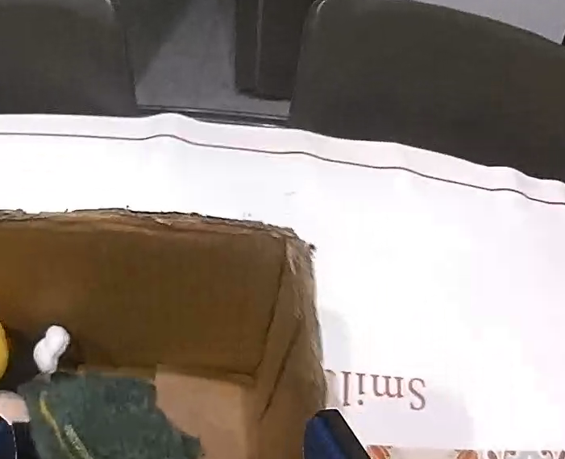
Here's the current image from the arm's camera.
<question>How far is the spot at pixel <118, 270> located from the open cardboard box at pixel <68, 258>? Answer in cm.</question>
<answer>2.5 centimetres</answer>
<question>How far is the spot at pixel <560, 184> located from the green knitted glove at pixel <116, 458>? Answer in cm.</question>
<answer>52.8 centimetres</answer>
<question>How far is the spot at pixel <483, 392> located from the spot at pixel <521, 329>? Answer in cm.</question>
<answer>7.5 centimetres</answer>
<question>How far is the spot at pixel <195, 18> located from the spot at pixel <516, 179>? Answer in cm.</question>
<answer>196.4 centimetres</answer>
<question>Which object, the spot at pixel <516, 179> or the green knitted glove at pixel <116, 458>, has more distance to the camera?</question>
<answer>the spot at pixel <516, 179></answer>
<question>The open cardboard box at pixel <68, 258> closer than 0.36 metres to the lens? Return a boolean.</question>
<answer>true</answer>
